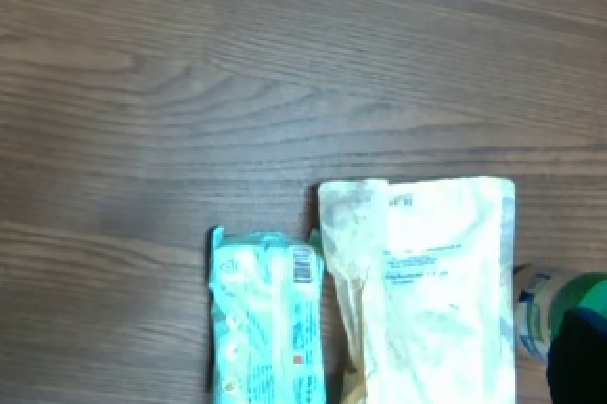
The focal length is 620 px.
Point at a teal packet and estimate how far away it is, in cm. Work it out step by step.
Position in the image: (269, 267)
Edges: (213, 328), (318, 328)
Span in pixels = 318 - 213 = 105 px
True span ~ 6.7 cm
Depth = focal length * true span / span in pixels = 620 * 6.7 / 105 = 39.6 cm
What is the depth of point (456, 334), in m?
0.405
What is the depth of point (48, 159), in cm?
41.1
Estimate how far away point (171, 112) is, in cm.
42.9
